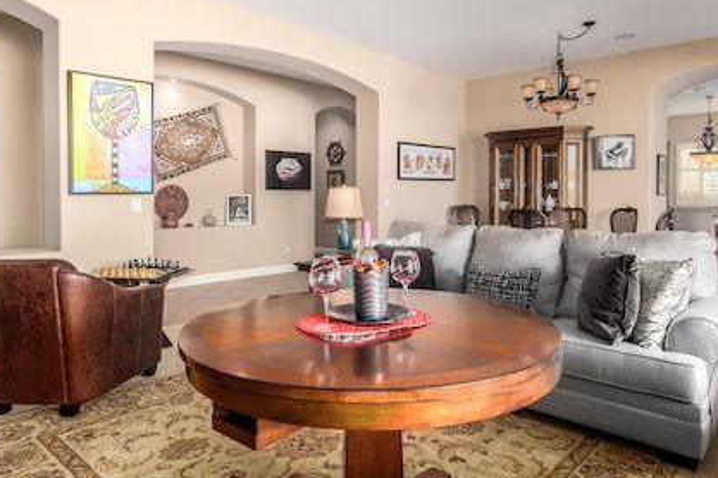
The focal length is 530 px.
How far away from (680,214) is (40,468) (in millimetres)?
6453

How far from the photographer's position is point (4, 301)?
8.48 feet

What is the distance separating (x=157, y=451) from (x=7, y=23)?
396cm

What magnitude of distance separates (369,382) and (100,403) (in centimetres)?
232

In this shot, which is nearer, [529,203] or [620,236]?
[620,236]

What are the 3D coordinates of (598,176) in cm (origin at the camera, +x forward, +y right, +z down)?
(630, 288, -77)

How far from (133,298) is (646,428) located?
2.58 metres

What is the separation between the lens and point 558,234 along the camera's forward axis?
3140mm

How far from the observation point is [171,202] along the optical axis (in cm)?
664

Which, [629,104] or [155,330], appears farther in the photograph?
[629,104]

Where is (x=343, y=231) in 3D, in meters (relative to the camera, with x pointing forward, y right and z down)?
(5.42, -0.16, -0.09)

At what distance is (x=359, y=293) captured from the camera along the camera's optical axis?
1.62 metres

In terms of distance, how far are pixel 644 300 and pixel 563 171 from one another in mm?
4085

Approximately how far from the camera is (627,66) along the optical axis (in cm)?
592

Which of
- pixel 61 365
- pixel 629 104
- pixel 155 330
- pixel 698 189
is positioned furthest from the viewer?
pixel 698 189

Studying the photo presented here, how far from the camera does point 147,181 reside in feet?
13.1

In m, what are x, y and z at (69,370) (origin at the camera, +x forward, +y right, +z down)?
(2.64, -1.41, 0.63)

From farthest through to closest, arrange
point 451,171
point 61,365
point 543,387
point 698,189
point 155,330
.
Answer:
point 698,189, point 451,171, point 155,330, point 61,365, point 543,387

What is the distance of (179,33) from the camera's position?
410 cm

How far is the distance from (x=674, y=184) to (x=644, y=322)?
9.84 m

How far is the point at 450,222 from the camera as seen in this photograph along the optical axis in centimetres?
720

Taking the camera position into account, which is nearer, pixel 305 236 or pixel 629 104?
pixel 629 104

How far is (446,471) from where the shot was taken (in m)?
2.14
